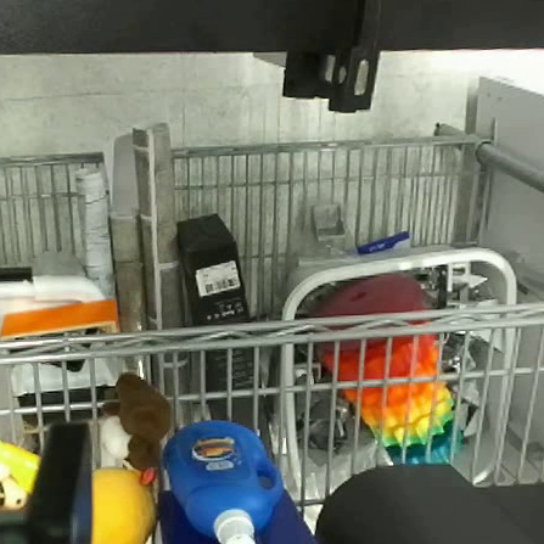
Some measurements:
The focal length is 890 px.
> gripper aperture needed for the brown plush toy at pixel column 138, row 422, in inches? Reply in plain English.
To grasp the brown plush toy at pixel column 138, row 422, the gripper must open about 1.8 inches.
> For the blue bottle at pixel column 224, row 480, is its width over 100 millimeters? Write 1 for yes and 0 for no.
0
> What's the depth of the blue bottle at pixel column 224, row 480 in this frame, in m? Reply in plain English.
The z-distance from the camera to the blue bottle at pixel column 224, row 480 is 0.596 meters.
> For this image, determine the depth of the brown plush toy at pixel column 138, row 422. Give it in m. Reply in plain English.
The brown plush toy at pixel column 138, row 422 sits 0.622 meters from the camera.
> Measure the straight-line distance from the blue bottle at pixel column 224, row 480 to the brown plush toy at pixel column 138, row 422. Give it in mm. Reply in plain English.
Measured point to point, the blue bottle at pixel column 224, row 480 and the brown plush toy at pixel column 138, row 422 are 74 millimeters apart.
